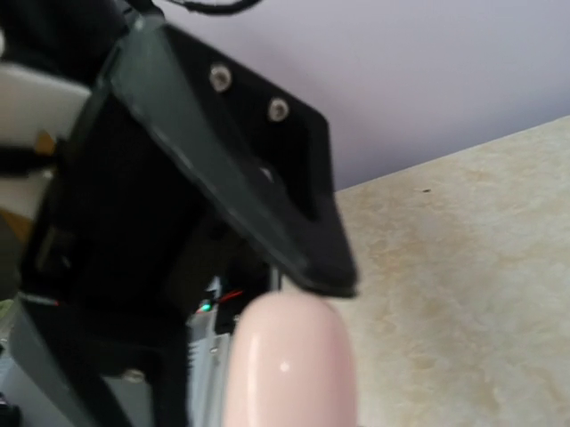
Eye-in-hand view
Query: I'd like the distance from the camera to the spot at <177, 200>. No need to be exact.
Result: about 0.15 metres
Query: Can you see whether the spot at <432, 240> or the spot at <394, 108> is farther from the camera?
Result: the spot at <394, 108>
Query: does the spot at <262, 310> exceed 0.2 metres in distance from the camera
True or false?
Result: false
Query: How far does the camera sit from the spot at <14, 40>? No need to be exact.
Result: about 0.16 metres
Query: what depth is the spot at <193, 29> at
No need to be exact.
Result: about 0.66 metres
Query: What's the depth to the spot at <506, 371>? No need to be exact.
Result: about 0.35 metres
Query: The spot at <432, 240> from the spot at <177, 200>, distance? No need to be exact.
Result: about 0.45 metres
